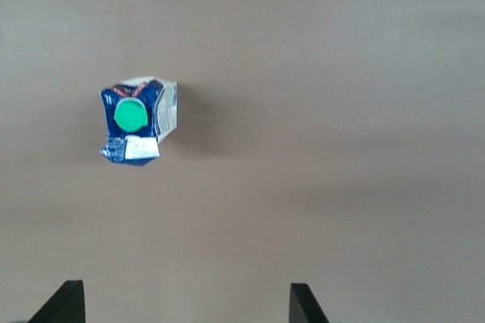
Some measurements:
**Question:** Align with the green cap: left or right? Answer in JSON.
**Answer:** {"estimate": "left"}

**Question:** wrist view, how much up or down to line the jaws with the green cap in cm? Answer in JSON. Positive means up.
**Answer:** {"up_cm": 8.5}

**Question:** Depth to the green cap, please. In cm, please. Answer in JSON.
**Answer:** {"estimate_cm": 35.6}

